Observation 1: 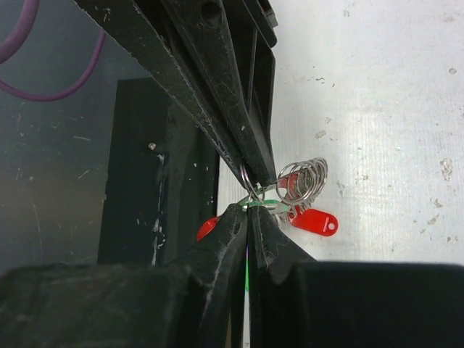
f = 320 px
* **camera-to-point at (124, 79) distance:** 40.0cm
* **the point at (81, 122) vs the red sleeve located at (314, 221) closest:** The red sleeve located at (314, 221)
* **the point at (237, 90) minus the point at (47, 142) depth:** -27.8cm
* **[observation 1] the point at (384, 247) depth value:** 28.6cm
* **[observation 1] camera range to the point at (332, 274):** 3.3cm
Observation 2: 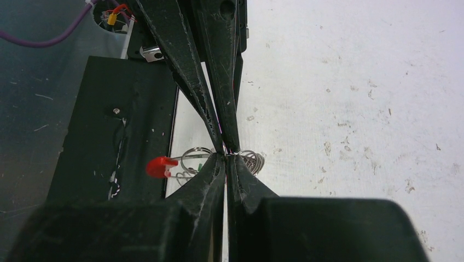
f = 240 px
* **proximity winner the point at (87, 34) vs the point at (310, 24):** The point at (87, 34)
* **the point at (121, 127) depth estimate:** 32.0cm
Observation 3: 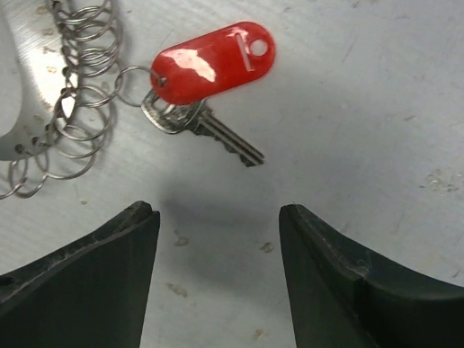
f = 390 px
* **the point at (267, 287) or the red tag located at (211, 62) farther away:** The point at (267, 287)
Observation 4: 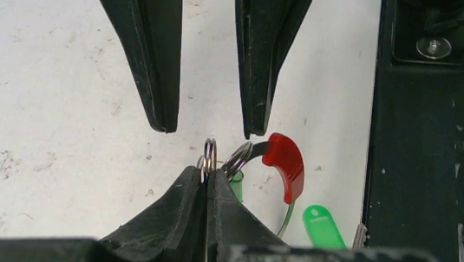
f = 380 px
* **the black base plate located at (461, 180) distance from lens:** 29.5cm
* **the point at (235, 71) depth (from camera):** 39.8cm
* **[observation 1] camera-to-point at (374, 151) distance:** 30.4cm
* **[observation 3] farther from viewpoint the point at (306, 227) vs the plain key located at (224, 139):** The plain key located at (224, 139)
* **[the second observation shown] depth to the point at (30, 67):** 33.4cm
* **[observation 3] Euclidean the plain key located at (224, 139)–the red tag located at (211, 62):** 3.0cm
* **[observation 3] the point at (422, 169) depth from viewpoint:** 15.8cm
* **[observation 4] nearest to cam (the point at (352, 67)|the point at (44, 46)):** The point at (352, 67)
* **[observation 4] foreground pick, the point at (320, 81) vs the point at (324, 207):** The point at (324, 207)
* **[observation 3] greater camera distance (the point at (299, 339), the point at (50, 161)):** The point at (50, 161)
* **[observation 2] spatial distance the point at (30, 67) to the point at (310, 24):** 46.1cm
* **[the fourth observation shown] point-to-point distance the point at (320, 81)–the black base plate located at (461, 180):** 14.9cm
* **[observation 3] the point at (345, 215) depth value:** 16.4cm
